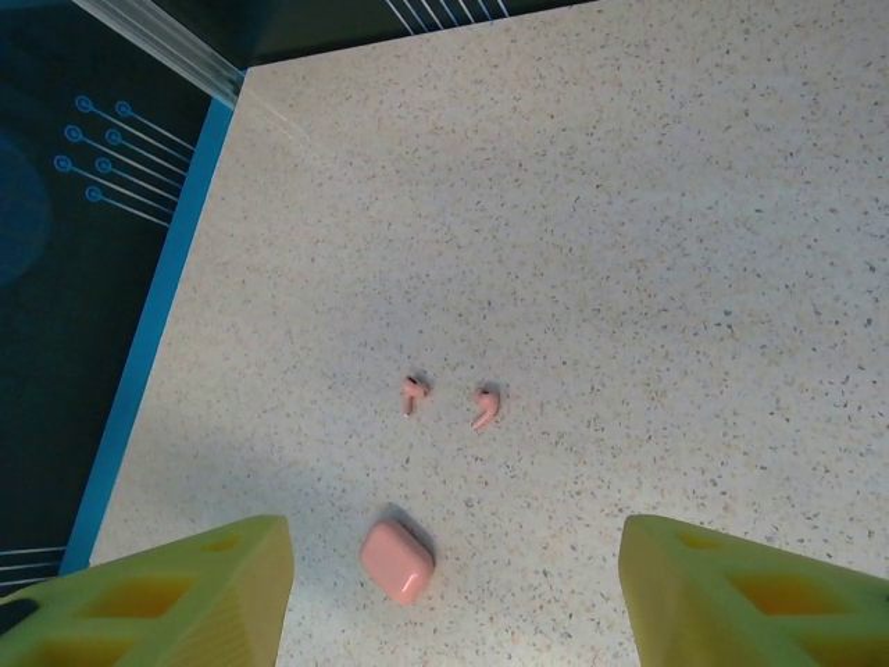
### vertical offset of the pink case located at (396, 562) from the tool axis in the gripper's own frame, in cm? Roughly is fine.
down by 25 cm

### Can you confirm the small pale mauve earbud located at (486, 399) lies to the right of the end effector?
yes

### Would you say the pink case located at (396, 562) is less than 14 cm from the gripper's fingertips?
no

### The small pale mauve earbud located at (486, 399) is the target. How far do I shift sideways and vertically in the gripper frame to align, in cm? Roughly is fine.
right by 3 cm / down by 14 cm

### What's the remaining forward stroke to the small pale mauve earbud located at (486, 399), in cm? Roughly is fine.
27 cm

